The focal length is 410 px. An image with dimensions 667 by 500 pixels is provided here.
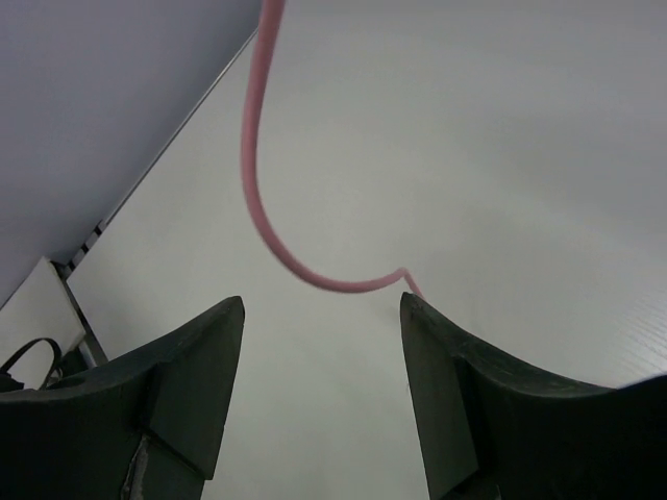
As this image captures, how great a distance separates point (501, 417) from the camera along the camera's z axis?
0.198 feet

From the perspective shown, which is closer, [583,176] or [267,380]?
[583,176]

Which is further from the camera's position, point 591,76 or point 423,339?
point 591,76

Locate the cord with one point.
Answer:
[252,198]

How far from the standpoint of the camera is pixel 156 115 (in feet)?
1.849

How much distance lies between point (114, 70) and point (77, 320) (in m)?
0.308

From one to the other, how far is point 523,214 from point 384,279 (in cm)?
10.8

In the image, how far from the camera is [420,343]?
0.382ft

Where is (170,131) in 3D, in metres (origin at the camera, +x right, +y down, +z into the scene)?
(-0.235, -0.173, 0.583)

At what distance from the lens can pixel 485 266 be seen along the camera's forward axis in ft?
0.914

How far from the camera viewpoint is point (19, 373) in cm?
47.9

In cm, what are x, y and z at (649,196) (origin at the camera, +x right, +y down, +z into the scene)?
(19.1, -3.4, 24.7)

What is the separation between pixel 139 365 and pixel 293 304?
0.257 meters

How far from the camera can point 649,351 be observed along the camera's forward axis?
0.219m

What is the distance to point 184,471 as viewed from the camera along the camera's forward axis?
92mm

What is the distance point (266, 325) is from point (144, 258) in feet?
0.665

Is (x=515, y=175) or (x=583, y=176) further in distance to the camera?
(x=515, y=175)

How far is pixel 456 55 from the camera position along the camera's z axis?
36.0 cm
